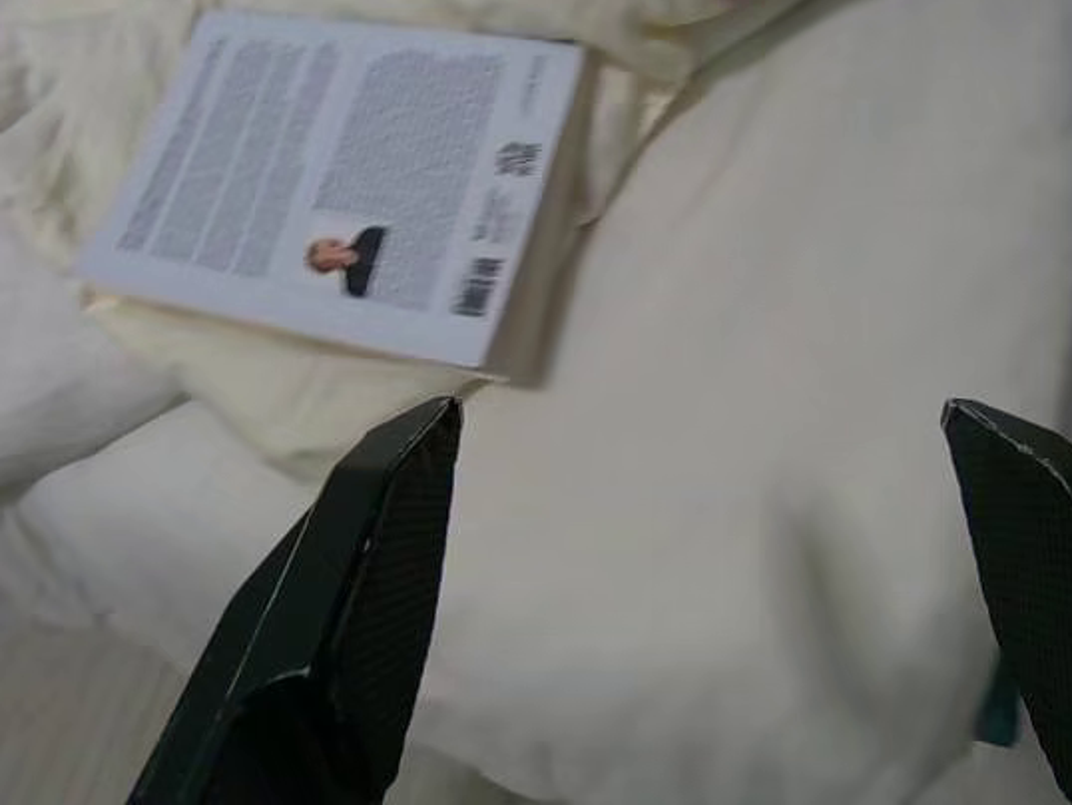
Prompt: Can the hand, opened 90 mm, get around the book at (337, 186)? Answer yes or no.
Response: no

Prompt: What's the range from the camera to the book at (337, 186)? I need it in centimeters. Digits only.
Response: 33

